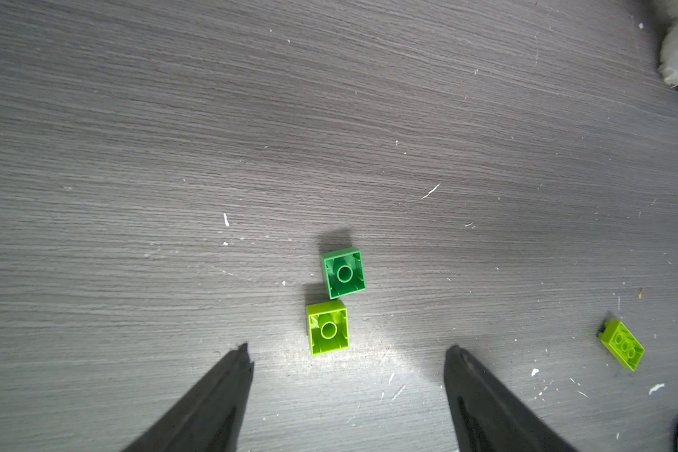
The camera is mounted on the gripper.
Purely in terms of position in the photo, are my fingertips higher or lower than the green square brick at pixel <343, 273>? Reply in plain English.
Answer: In the photo, the fingertips appear lower than the green square brick at pixel <343, 273>.
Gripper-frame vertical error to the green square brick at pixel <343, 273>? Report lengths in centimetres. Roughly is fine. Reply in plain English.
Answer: The TCP, moving up or down in the gripper's frame to center on the green square brick at pixel <343, 273>, needs to go 5 cm down.
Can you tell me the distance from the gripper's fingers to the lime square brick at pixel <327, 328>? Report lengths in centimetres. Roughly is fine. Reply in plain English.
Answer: Measured at the fingertips, my distance to the lime square brick at pixel <327, 328> is 12 cm.
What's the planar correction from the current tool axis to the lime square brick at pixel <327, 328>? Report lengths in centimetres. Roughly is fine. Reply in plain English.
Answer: In the gripper's own frame, pointing the fingers straight at the lime square brick at pixel <327, 328> calls for a shift of 1 cm left and 8 cm down.
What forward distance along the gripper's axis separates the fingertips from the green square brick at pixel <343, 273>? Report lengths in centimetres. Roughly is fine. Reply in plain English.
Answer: The approach depth from the fingertips to the green square brick at pixel <343, 273> is about 11 cm.
